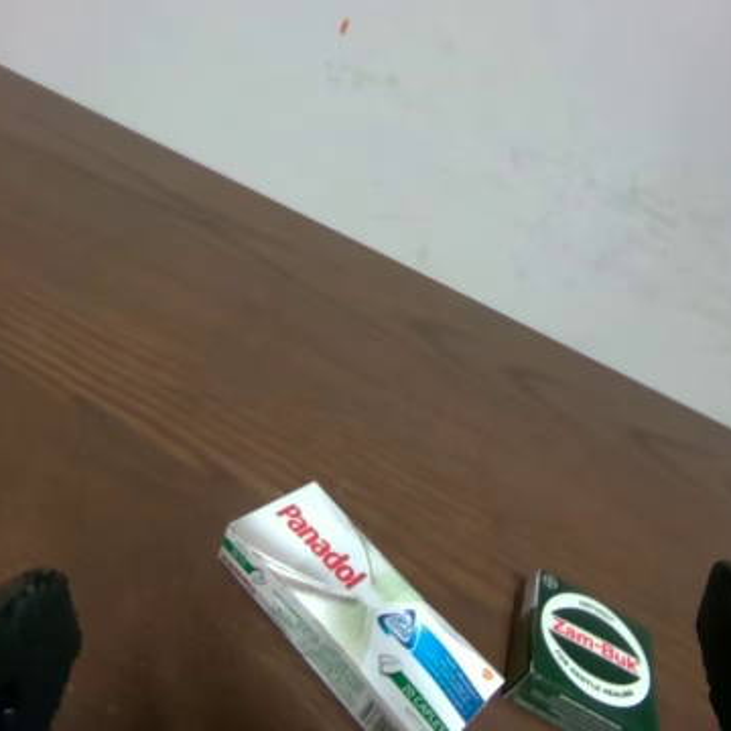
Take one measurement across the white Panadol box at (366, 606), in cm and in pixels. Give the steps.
True span ≈ 4.9 cm
Edges: (309, 661), (399, 576)
Apparent span = √((399 - 309)² + (661 - 576)²) = 124 px
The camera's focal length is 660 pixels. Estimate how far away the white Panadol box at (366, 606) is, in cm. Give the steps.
Depth = focal length × true span / apparent span = 660 × 4.9 / 124 = 26.1 cm
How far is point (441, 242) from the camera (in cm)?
61.1
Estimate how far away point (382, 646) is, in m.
0.25
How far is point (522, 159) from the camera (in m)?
0.56
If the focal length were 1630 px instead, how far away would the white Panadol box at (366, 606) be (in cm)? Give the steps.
Depth = focal length × true span / apparent span = 1630 × 4.9 / 124 = 64.4 cm
